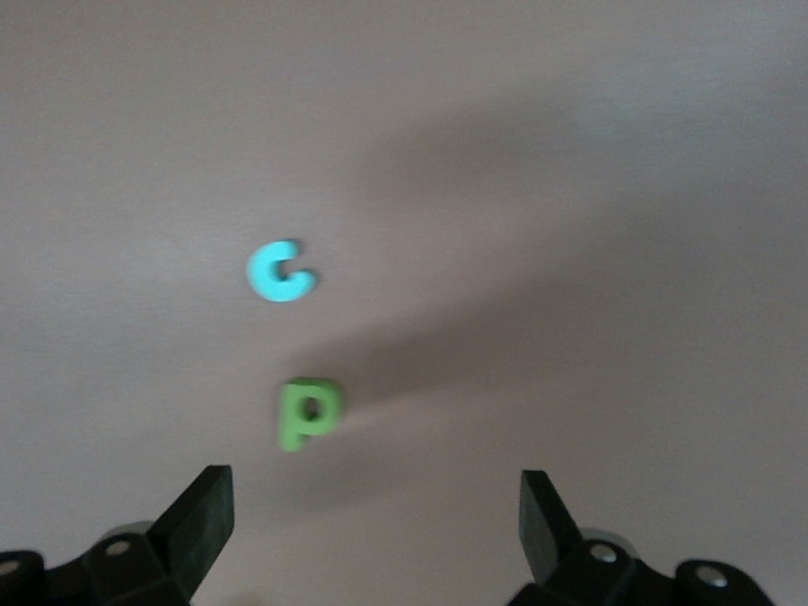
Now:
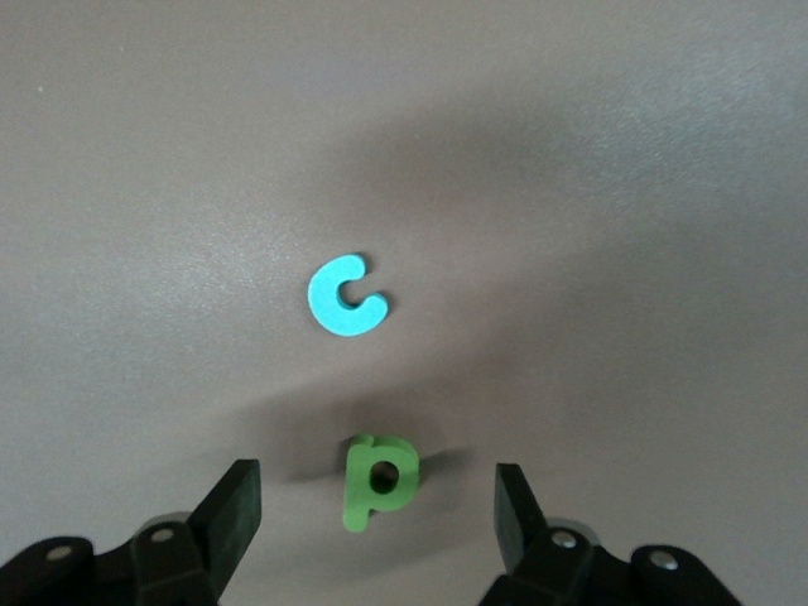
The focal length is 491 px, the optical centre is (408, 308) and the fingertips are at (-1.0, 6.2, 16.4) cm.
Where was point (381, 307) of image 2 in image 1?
[309, 279]
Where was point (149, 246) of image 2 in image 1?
[127, 235]
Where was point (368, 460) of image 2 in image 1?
[297, 396]
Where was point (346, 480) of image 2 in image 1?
[280, 411]
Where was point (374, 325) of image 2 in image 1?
[303, 293]
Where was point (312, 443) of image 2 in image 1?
[250, 385]
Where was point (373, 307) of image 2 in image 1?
[301, 280]
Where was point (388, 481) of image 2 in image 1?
[314, 411]
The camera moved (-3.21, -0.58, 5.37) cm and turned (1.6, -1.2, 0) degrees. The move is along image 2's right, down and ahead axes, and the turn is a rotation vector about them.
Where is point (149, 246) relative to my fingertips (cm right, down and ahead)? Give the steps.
Same point in image 1: (127, 235)
Lens distortion: small
With the camera's turn undone = (127, 235) rotated by (-1.6, 1.2, 0) degrees = (142, 250)
Disparity in x = 142 − 149 = -7 px, too small to triangulate
Depth ≈ 15.8 cm
Right of the camera = (x − centre x) × depth / focal length = (149 − 408) × 15.8 / 491 = -8.3 cm
Down from the camera = (y − centre y) × depth / focal length = (246 − 308) × 15.8 / 491 = -2.0 cm
Offset = (right, down, depth) − fingertips = (-8.3, -2.0, 15.8) − (-1.0, 6.2, 16.4) = (-7.3, -8.2, -0.6) cm
Between the fingers? no
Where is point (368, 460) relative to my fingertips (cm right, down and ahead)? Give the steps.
Same point in image 1: (297, 396)
Lens distortion: small
With the camera's turn undone = (297, 396) rotated by (-1.6, 1.2, 0) degrees = (307, 410)
Disparity in x = 307 − 368 = -61 px
Pixels from centre = 307 − 408 = -101 px
Depth = (focal length × move right − pixels from centre × move ahead) / disparity = (491 × (-3.21) − (-101) × 5.37) / (-61) = (-1576.11 − (-542.37)) / (-61) = -1033.74 / (-61) = 16.9 cm
Right of the camera = (x − centre x) × depth / focal length = (368 − 408) × 16.9 / 491 = -1.4 cm
Down from the camera = (y − centre y) × depth / focal length = (460 − 308) × 16.9 / 491 = 5.2 cm
Offset = (right, down, depth) − fingertips = (-1.4, 5.2, 16.9) − (-1.0, 6.2, 16.4) = (-0.4, -1.0, 0.5) cm
Between the fingers? maybe
